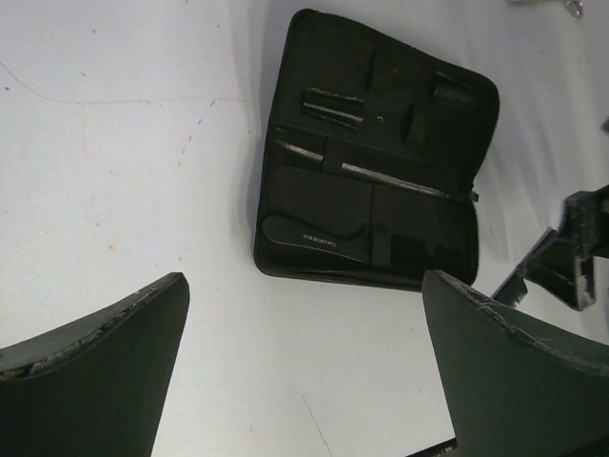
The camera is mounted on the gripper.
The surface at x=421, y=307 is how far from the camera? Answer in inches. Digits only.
14.6
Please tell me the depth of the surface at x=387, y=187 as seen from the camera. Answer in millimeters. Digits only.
362
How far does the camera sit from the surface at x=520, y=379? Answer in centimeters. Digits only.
8.0
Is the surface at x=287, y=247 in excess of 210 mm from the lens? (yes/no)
Yes
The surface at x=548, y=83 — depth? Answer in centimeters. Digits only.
48.9
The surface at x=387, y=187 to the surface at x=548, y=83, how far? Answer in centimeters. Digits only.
29.1
